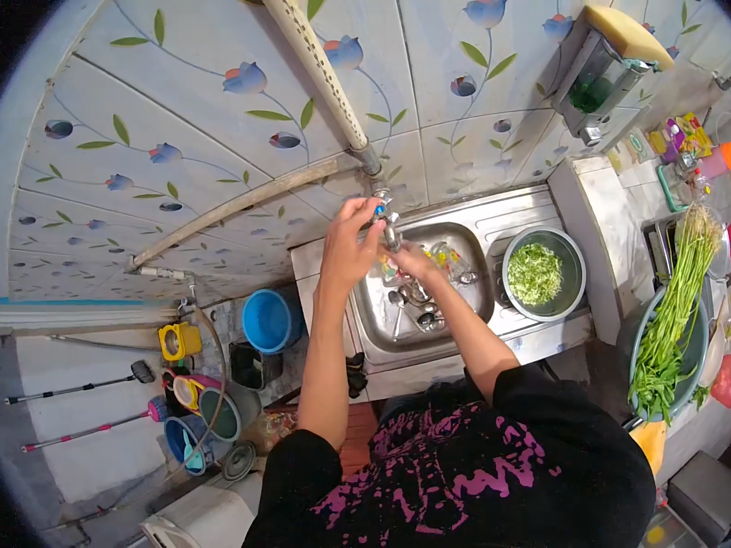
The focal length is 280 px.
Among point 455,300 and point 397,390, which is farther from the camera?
point 397,390

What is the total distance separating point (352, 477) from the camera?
0.955 ft

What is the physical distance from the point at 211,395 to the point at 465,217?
157.6cm

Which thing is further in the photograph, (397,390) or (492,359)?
(397,390)

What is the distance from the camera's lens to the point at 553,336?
0.635 m

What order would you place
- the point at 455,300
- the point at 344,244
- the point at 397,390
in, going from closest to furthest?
the point at 344,244, the point at 455,300, the point at 397,390

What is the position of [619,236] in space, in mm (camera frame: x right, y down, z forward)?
(613, -102, 469)

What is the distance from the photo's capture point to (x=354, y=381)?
2.486 feet

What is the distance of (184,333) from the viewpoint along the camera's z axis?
5.181 feet

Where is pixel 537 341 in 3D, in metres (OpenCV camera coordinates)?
(0.470, 0.184, 0.649)

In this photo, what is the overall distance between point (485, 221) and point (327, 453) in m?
0.860

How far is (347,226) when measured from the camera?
0.384 meters

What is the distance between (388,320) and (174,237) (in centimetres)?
63.9

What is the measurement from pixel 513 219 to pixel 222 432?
1.823m

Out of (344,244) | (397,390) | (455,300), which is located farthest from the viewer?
(397,390)

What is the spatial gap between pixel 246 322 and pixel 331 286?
1133mm

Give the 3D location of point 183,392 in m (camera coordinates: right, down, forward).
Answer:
(-1.306, 0.810, 1.547)

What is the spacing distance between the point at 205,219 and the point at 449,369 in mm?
703

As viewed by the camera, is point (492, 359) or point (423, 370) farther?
point (423, 370)

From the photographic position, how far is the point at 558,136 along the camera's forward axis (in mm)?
418

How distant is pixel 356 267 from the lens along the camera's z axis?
15.35 inches

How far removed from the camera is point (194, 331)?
1.682 metres

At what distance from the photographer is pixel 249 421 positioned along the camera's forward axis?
157.2cm
